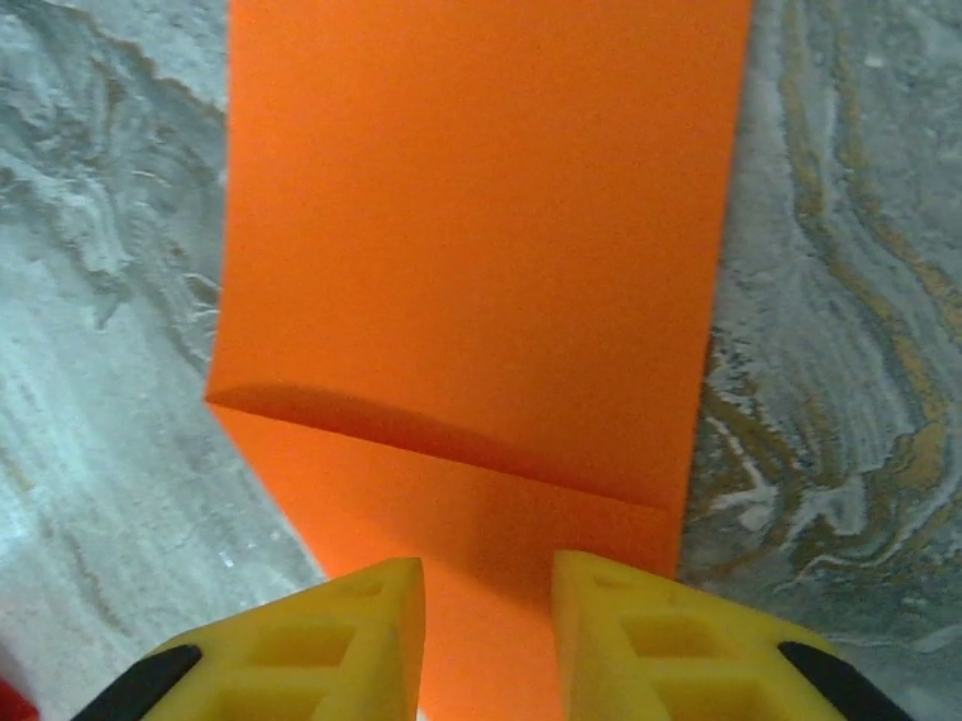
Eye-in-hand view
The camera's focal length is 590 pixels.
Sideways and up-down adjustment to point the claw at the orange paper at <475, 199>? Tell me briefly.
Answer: Approximately 0.2 centimetres left and 5.4 centimetres up.
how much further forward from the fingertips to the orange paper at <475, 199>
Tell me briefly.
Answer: Approximately 3.3 centimetres.
